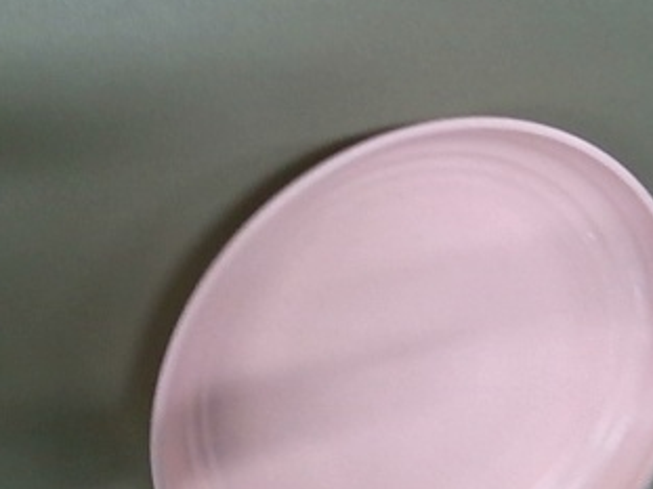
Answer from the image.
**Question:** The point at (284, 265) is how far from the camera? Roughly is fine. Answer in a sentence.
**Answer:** Seen from the camera, the point at (284, 265) lies at a depth of 26 centimeters.

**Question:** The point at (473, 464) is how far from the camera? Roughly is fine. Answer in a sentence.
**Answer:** Seen from the camera, the point at (473, 464) lies at a depth of 31 centimeters.

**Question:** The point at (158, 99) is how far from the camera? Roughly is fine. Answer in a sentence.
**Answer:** Seen from the camera, the point at (158, 99) lies at a depth of 24 centimeters.

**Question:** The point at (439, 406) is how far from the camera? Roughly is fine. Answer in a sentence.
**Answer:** Seen from the camera, the point at (439, 406) lies at a depth of 30 centimeters.

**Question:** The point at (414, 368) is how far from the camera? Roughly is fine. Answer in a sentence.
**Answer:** Seen from the camera, the point at (414, 368) lies at a depth of 29 centimeters.

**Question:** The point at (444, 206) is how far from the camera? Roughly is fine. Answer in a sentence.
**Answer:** Seen from the camera, the point at (444, 206) lies at a depth of 27 centimeters.

